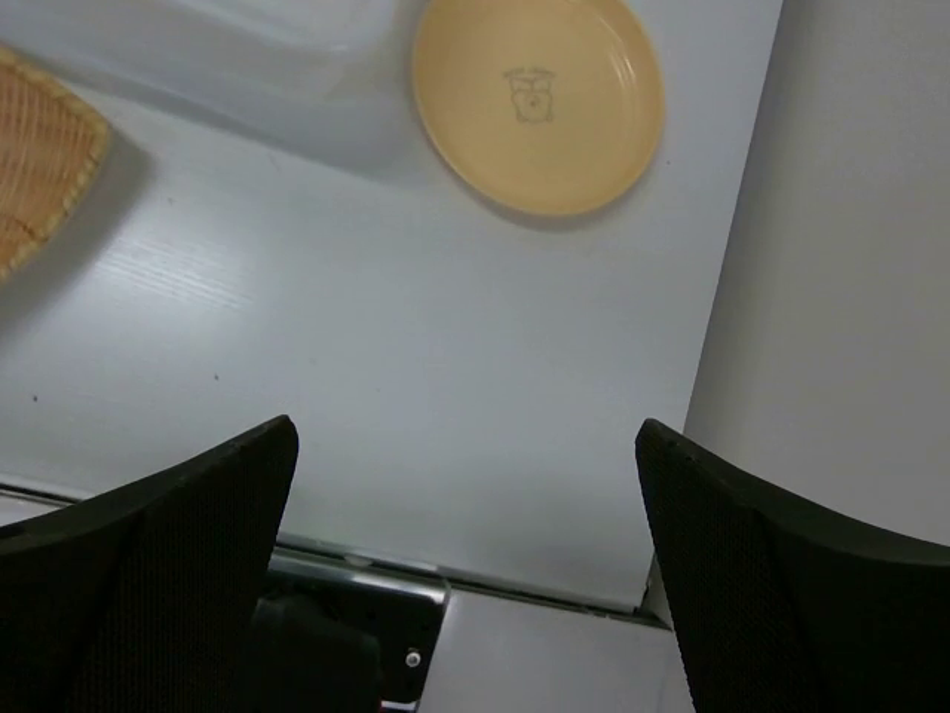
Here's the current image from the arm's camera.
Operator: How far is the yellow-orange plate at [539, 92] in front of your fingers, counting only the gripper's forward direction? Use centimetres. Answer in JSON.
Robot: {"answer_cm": 36.3}
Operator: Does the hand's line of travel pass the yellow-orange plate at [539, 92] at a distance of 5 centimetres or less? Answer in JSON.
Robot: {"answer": false}
